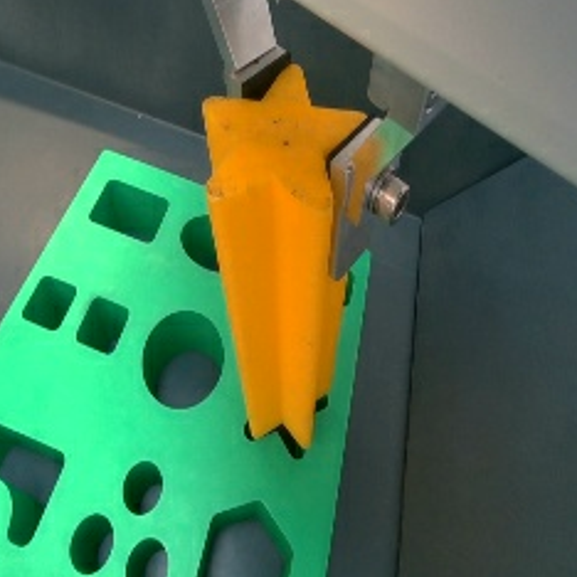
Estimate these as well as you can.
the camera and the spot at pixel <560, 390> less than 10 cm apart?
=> No.
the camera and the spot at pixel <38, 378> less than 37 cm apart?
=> Yes.
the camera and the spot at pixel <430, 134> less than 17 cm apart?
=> No.
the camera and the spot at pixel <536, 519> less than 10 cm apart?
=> No.
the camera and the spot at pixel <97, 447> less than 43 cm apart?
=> Yes.
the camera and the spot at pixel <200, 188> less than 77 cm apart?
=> Yes.
